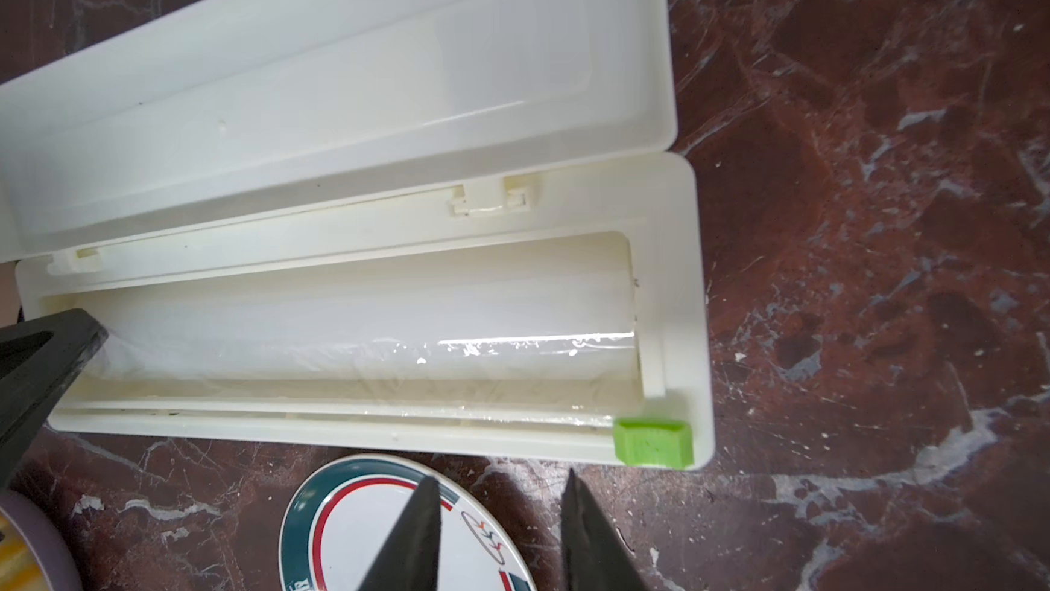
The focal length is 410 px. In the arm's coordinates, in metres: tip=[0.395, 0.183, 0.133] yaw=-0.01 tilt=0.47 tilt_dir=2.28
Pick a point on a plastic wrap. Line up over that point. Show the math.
Plastic wrap: at (401, 336)
Where the gripper would land: (545, 401)
Offset right in the image: about -0.058 m
Offset up in the image: about 0.015 m
Image right, in the arm's axes = (cos(yaw), sin(yaw)) = (cos(-0.01), sin(-0.01)) = (1.000, -0.010)
Image up, in the arm's axes = (-sin(yaw), cos(yaw)) = (0.010, 1.000)
Move = offset right * image right + offset up * image up = -0.058 * (1.000, -0.010) + 0.015 * (0.010, 1.000) = (-0.058, 0.016) m
Goal = tip + move = (0.395, 0.183) + (-0.058, 0.016) = (0.337, 0.199) m
Length of the move = sqrt((-0.058)^2 + 0.016^2) = 0.060 m
Lined up already (within 0.02 m)? 0.060 >= 0.02, so no
